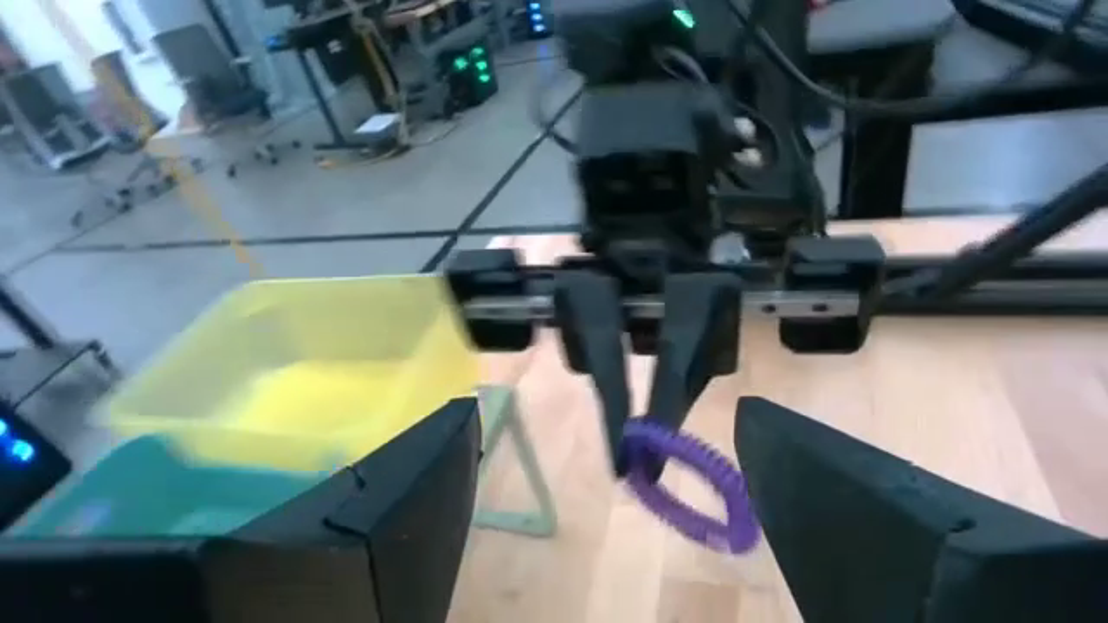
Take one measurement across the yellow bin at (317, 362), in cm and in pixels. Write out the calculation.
True size ~ 20.2 cm
Edge pixels: (127, 380), (475, 369)
Size in the image = sqrt((475 - 127)**2 + (380 - 369)**2) = 348 px
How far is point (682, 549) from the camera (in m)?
0.381
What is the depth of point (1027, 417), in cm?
40.2
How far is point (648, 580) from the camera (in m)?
0.369
